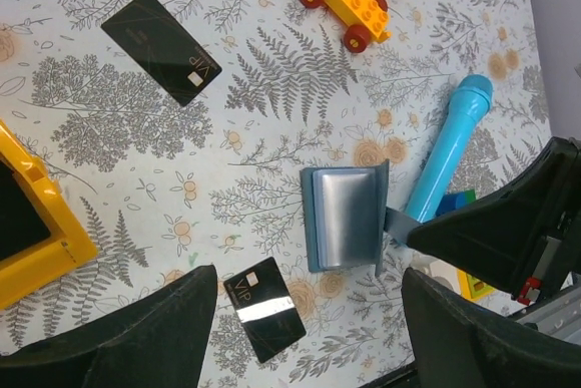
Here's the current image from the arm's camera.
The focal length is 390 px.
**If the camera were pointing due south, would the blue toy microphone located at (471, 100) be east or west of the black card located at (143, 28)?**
West

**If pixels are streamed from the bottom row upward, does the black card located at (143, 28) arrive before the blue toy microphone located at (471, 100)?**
No

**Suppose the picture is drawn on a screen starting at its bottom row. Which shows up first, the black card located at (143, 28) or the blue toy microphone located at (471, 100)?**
The blue toy microphone

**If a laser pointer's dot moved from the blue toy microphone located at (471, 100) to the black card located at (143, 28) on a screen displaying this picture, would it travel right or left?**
Left

